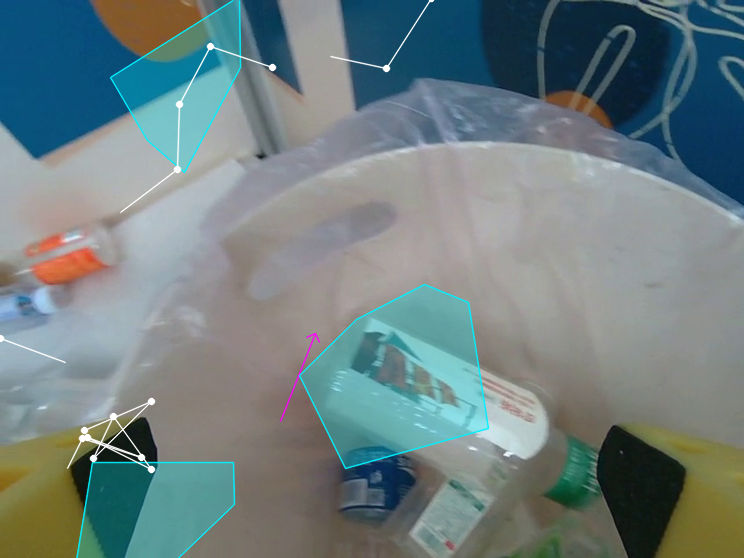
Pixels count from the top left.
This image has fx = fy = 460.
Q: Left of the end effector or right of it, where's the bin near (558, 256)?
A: Right.
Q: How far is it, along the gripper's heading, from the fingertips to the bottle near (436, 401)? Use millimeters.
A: 128mm.
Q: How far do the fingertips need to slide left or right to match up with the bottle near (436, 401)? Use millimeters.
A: 35mm to the right.
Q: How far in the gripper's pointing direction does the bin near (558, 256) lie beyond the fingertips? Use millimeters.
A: 152mm.
